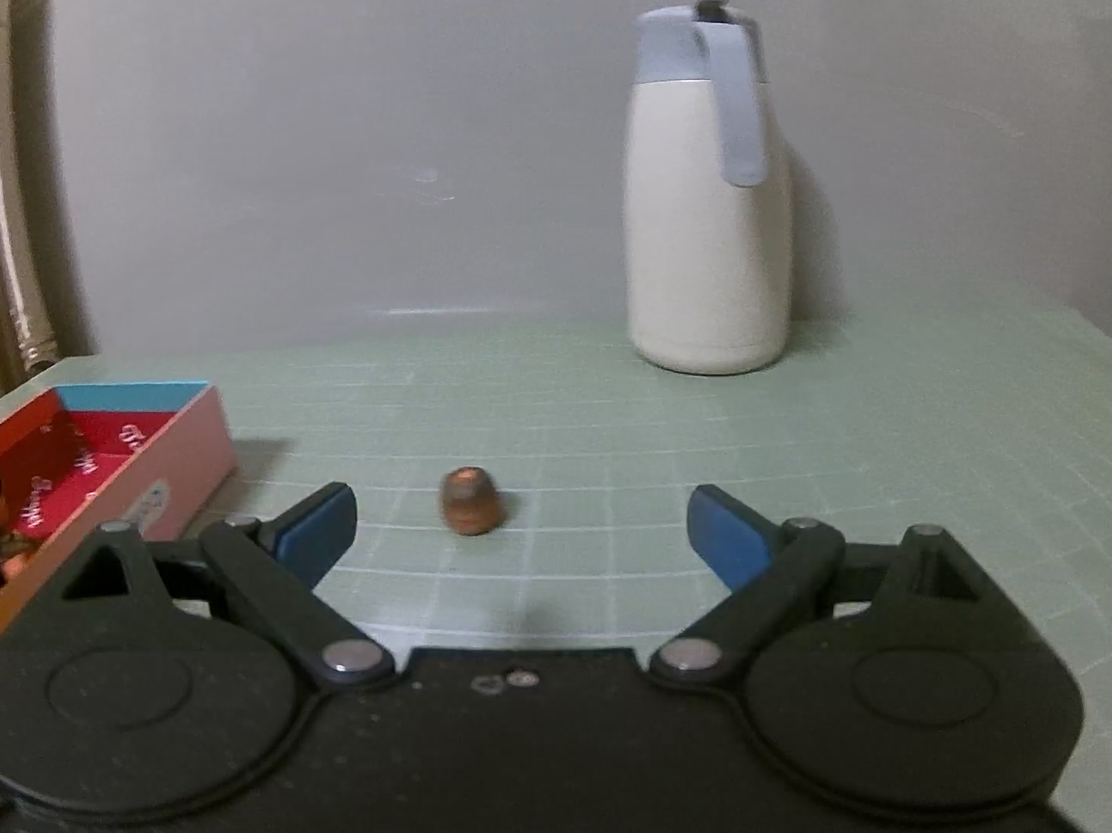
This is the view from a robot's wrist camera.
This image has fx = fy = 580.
(1) At the same distance, could all of the small brown fruit located at 471,502 be captured in a frame sized to just contain the cream jug?
Solution: yes
(2) After releasing the cream jug, which way in the camera image should the wrist move to get to the small brown fruit located at 471,502, right or left?
Solution: left
(3) In the sentence 'the cream jug is ___ than the small brown fruit located at 471,502', which word makes the sentence false, bigger or smaller?
Solution: smaller
(4) With a horizontal ruler's zero at the left edge of the photo, which has the smaller reading, the cream jug or the small brown fruit located at 471,502?
Solution: the small brown fruit
